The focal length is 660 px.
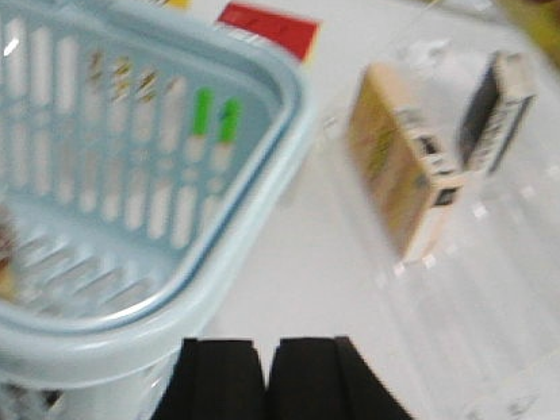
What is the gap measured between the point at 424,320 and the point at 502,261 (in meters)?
0.10

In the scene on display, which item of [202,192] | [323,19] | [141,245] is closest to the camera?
[202,192]

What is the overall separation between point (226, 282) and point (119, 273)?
8.99 inches

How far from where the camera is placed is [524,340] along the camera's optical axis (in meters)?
0.51

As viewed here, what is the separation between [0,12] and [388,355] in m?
0.34

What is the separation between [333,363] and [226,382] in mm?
18

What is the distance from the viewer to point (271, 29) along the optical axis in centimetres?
59.2

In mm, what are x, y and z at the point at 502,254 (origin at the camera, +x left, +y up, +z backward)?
(-187, -38, -571)

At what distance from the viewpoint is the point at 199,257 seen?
0.875ft

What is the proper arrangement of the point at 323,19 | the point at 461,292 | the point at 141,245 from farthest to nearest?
the point at 323,19 > the point at 461,292 > the point at 141,245

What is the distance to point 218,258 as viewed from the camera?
26.5cm

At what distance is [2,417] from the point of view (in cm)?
32.4

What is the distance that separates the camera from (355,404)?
0.09 m

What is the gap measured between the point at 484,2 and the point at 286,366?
0.53 m

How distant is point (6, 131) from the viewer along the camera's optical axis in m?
0.47

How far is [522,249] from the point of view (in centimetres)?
56.7

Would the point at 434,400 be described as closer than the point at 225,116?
No

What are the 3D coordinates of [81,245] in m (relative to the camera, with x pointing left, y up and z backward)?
(0.148, -0.026, -0.493)

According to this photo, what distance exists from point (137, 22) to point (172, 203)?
0.408ft

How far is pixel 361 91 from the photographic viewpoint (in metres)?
0.59

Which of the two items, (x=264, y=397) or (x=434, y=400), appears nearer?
(x=264, y=397)

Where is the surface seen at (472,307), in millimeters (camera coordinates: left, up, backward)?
(-149, -75, -523)

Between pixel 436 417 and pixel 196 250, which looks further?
pixel 436 417
